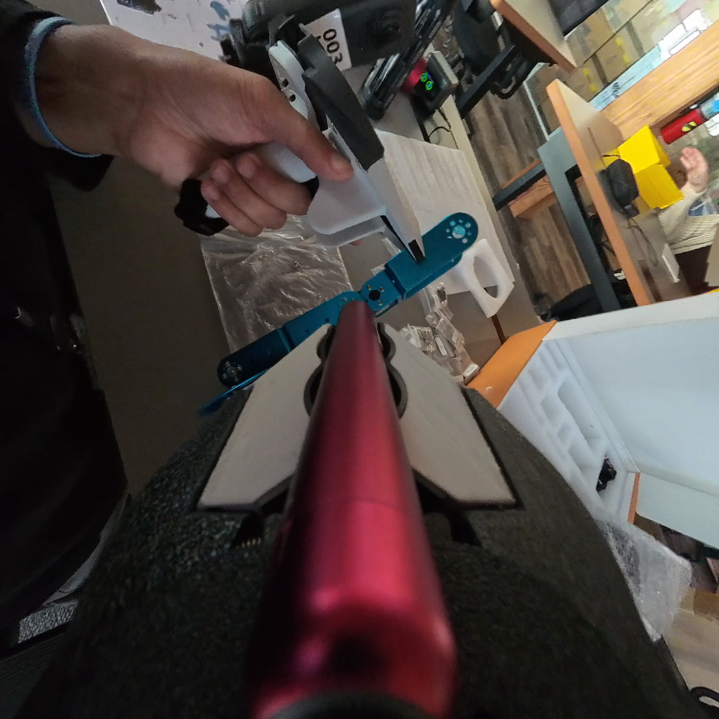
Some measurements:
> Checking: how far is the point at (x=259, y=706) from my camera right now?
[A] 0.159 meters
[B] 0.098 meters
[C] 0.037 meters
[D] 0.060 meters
[C]
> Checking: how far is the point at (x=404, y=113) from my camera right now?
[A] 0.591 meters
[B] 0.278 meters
[A]
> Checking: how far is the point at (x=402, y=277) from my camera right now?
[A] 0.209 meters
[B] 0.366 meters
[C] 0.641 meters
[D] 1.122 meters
[A]
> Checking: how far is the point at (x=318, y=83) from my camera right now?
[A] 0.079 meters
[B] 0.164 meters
[B]
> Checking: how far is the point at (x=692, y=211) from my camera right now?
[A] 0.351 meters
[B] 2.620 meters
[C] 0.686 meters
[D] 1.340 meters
[D]
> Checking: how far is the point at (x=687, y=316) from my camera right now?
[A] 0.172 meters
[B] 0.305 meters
[B]
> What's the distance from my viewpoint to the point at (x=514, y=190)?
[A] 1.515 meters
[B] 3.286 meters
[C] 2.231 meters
[A]
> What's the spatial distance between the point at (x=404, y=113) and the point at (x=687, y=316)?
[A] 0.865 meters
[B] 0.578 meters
[B]
